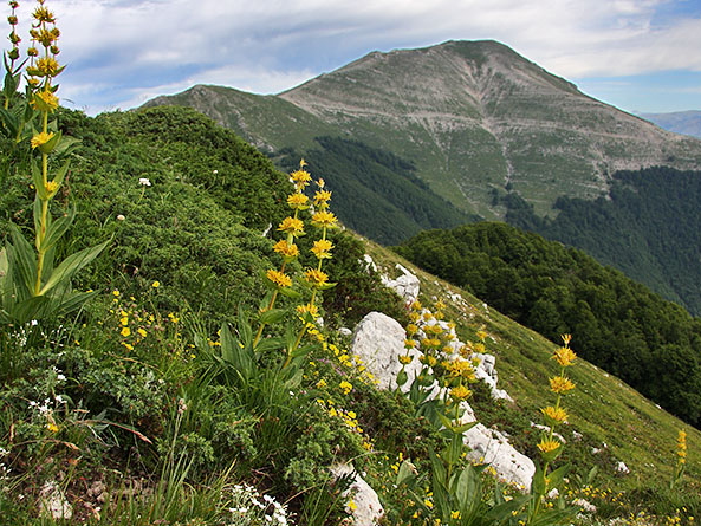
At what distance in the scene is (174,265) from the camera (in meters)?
5.80

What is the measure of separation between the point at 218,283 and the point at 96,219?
1.75m

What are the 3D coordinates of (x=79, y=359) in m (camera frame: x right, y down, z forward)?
(-1.93, 0.69, 3.34)

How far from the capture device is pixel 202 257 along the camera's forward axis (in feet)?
21.0

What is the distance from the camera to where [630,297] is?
65.5 meters

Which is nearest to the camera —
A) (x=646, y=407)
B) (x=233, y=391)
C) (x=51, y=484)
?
(x=51, y=484)

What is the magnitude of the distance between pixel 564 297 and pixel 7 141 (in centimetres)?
6372

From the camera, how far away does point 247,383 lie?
382 cm

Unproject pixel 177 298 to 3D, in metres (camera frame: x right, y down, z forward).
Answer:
(-1.92, 0.40, 5.25)

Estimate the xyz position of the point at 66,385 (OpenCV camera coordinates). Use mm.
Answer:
(-1987, 861, 3288)

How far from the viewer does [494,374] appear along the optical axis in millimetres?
15259

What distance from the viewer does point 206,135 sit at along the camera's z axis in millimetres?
11822

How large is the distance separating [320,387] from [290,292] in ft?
3.59

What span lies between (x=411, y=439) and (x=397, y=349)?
3104mm

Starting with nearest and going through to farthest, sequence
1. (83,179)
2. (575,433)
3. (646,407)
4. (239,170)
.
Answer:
1. (83,179)
2. (239,170)
3. (575,433)
4. (646,407)

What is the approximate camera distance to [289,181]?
11.7 m

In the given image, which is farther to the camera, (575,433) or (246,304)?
(575,433)

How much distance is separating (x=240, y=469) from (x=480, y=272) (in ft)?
198

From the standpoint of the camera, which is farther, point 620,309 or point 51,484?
point 620,309

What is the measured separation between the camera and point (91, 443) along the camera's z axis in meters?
3.05

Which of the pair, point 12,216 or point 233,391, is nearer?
point 233,391

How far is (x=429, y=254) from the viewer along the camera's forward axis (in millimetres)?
59248

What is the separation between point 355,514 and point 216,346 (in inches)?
76.8
